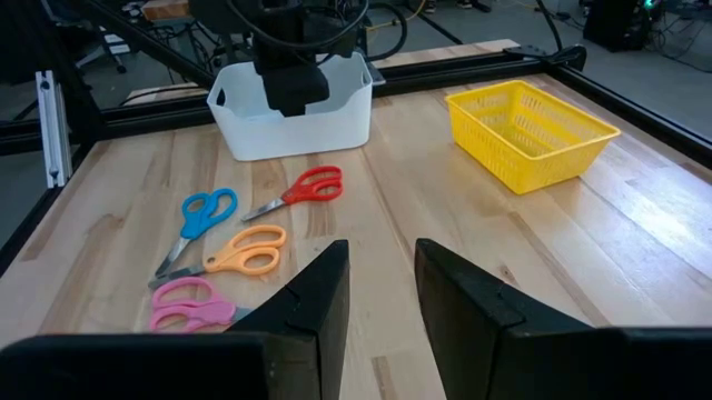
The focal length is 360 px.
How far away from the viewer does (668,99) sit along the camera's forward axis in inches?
88.17

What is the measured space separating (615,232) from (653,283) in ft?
0.18

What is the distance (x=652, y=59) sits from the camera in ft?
8.94

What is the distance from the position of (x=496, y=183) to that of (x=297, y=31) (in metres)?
0.26

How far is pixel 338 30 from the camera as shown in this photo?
333mm

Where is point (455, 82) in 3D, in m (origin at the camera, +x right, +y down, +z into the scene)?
(0.166, -0.188, 0.595)

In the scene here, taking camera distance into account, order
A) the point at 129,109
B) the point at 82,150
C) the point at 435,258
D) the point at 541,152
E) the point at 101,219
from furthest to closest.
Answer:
the point at 129,109 → the point at 82,150 → the point at 541,152 → the point at 101,219 → the point at 435,258

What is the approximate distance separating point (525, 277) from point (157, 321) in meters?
0.30

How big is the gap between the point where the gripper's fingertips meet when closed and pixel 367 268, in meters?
0.21

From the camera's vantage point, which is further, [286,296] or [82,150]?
[82,150]

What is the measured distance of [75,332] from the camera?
0.937 ft

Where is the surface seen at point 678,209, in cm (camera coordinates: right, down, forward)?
(31.2, 1.2, 34.6)

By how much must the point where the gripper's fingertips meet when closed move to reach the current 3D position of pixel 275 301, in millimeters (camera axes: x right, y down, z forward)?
(-26, 1, -40)

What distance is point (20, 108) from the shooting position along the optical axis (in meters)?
2.74

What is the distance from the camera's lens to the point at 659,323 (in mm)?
260

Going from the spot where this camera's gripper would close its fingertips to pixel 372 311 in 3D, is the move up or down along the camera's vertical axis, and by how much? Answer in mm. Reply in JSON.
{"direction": "down", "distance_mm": 72}

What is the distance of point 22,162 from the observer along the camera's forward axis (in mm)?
501

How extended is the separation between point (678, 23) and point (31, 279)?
4068 millimetres

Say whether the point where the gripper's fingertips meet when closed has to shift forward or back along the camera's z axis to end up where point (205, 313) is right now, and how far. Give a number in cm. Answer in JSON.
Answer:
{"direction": "forward", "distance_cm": 17.4}

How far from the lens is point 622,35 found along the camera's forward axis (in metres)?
2.76

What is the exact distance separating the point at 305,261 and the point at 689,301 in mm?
303

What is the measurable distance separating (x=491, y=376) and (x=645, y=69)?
340.9 cm

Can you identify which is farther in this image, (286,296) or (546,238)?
(546,238)

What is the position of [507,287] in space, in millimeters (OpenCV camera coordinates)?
(32, 19, 76)

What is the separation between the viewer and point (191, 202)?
1.296 feet

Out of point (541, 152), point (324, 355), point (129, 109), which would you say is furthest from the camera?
point (129, 109)

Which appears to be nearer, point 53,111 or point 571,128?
point 571,128
